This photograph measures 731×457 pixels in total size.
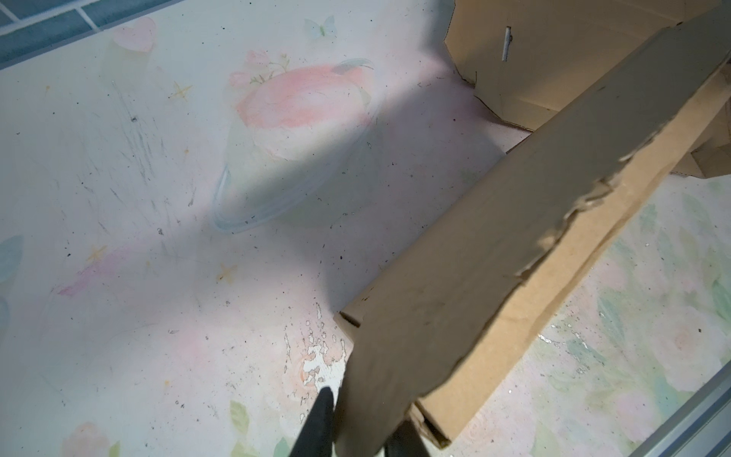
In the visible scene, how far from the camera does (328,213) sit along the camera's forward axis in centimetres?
29.9

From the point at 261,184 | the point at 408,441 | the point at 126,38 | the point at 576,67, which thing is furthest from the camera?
the point at 576,67

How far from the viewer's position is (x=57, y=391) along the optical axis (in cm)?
24.9

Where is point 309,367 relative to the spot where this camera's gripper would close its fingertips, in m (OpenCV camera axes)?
(-0.047, 0.064, 0.173)

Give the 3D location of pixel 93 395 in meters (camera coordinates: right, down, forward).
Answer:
(-0.256, 0.132, 0.250)

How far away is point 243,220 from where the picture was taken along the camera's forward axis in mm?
290

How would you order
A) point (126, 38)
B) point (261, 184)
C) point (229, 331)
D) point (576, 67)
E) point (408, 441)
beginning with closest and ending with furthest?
point (408, 441) < point (229, 331) < point (261, 184) < point (126, 38) < point (576, 67)

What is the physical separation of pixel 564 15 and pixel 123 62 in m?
0.60

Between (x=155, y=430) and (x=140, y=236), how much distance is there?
0.608ft

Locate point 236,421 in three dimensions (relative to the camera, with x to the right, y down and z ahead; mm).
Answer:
(-118, 158, 254)

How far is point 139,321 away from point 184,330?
4.6 cm

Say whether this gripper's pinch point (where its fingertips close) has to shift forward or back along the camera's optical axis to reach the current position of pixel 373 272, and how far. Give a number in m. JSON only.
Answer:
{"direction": "forward", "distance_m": 0.195}

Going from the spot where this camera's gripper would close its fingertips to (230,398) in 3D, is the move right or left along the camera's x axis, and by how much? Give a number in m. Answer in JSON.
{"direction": "left", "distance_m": 0.124}

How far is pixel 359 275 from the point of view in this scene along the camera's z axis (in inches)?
11.33

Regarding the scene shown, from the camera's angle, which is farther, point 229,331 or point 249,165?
point 249,165

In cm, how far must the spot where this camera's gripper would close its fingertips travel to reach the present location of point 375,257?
20.4

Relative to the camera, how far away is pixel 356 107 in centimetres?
32.7

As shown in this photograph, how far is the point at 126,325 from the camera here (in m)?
0.26

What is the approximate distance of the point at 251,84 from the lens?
32.3 cm

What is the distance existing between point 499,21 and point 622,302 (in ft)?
1.26

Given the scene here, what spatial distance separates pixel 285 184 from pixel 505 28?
37.4 centimetres

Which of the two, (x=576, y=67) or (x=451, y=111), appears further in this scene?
(x=576, y=67)

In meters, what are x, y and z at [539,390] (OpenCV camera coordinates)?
(0.202, 0.143, 0.280)

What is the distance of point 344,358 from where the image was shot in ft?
0.90

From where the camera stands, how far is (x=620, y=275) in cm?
31.1

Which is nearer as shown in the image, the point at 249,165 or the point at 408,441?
the point at 408,441

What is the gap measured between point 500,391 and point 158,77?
527 millimetres
